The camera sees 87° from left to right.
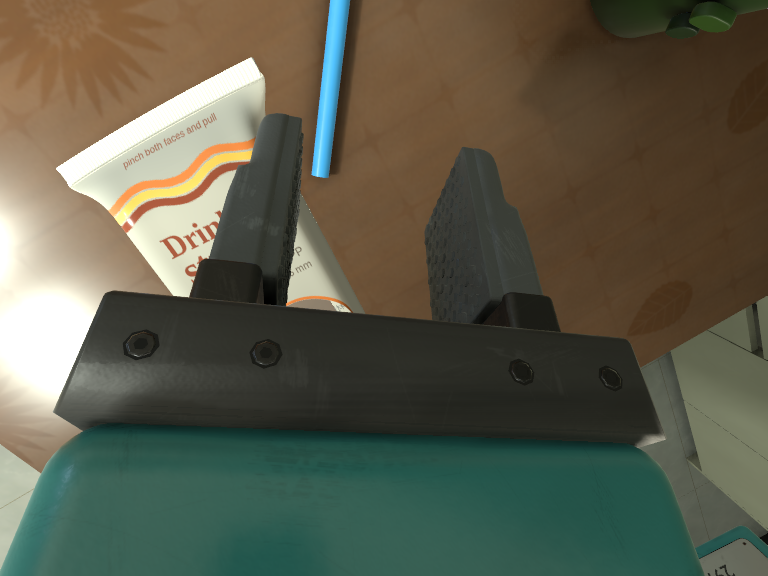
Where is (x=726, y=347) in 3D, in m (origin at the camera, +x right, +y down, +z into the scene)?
(0.899, 0.156, 1.058)

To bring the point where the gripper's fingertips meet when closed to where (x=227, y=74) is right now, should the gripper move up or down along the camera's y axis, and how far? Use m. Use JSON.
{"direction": "up", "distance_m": 0.084}

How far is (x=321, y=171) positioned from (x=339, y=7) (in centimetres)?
8.9

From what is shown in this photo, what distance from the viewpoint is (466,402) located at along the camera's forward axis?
0.065m

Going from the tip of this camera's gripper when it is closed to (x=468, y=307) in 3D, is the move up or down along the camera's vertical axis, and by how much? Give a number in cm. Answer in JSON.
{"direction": "down", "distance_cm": 3.8}

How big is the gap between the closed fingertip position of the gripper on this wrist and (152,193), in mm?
155

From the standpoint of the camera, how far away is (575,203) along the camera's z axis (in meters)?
0.308

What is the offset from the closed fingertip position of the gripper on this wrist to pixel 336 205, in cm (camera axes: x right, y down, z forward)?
(-2.9, -2.3, 14.9)

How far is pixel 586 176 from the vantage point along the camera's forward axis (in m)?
0.301

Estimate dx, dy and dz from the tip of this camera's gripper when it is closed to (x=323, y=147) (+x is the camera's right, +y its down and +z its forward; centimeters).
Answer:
(-3.4, -5.4, 12.4)

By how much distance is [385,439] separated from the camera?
6.1 cm

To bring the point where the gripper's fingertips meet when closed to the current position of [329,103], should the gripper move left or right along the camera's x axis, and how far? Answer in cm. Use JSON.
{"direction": "left", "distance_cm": 2.9}

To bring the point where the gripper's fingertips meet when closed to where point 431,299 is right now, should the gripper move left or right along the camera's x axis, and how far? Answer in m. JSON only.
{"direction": "right", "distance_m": 0.019}

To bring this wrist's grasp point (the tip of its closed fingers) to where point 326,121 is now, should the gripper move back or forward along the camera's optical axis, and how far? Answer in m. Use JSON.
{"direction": "forward", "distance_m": 0.119}

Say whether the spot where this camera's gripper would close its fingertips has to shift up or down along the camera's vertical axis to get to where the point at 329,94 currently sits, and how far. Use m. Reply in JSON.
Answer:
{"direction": "up", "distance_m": 0.082}

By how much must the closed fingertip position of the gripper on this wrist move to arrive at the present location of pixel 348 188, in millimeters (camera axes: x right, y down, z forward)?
(-20, -34, 146)

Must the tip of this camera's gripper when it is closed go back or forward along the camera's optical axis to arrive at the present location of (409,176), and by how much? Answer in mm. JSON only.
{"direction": "forward", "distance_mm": 151}

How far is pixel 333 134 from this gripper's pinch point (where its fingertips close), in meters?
0.143
